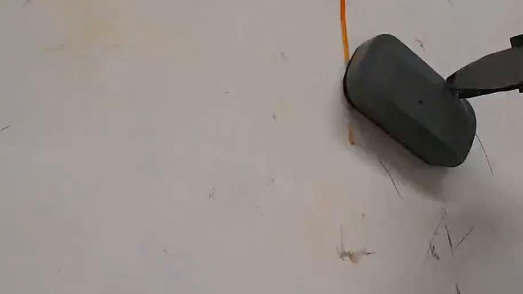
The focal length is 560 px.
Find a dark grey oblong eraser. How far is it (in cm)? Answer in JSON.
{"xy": [394, 87], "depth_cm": 39.7}
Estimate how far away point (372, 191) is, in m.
0.425
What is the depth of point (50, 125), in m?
0.303
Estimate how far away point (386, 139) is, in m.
0.429
